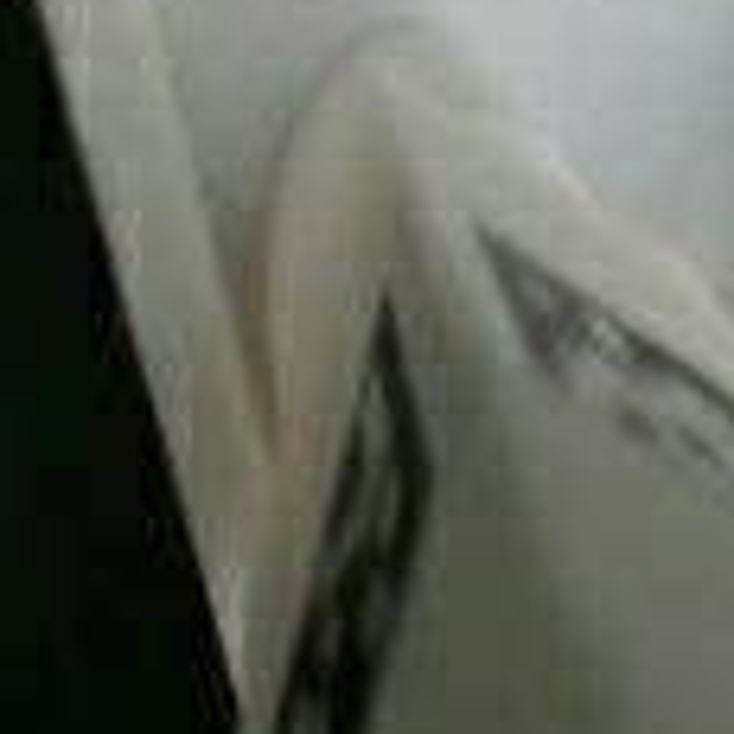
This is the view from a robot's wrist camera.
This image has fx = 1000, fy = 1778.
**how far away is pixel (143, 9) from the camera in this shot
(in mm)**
~108 millimetres

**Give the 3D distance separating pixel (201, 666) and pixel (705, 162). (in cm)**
~7.2 centimetres

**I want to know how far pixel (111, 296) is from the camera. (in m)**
~0.115 metres

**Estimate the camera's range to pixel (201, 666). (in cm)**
~12.6 centimetres

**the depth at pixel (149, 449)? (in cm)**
~11.9 centimetres

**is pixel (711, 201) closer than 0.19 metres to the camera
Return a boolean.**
True

